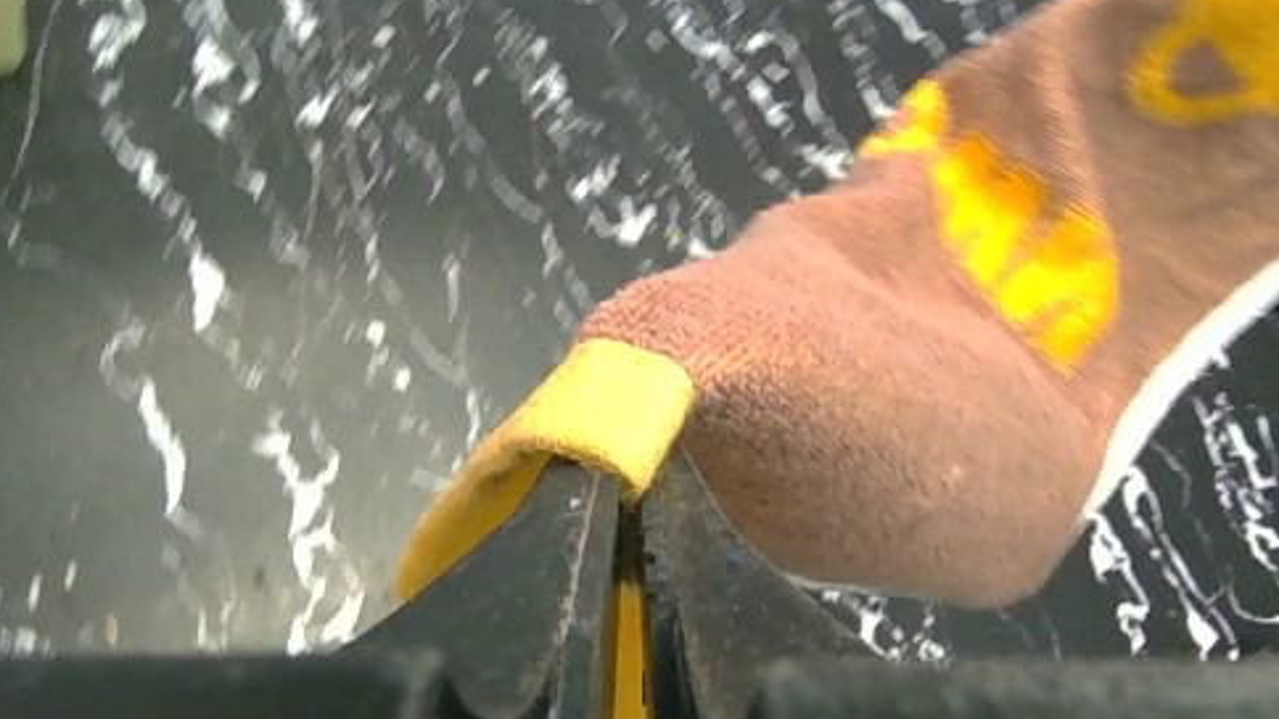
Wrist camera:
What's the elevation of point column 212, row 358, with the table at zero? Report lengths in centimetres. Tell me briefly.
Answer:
Its height is 0.0 centimetres.
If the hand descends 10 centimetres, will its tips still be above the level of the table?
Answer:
yes
